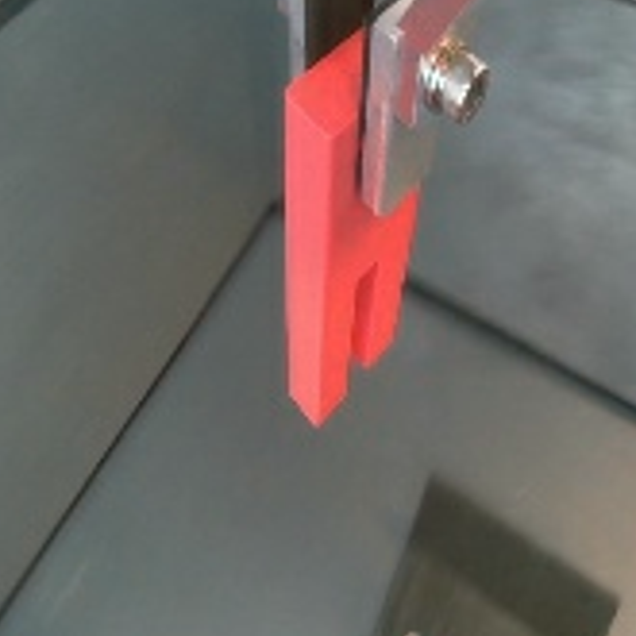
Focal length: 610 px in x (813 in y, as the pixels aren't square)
What is the depth value of the spot at pixel 256,395?
459mm
What is the depth value of the spot at pixel 479,152?
460mm
What is the depth value of the spot at pixel 17,560?
399mm
What is the depth value of the spot at pixel 441,144?
471mm
What is the depth value of the spot at pixel 67,275?
421mm
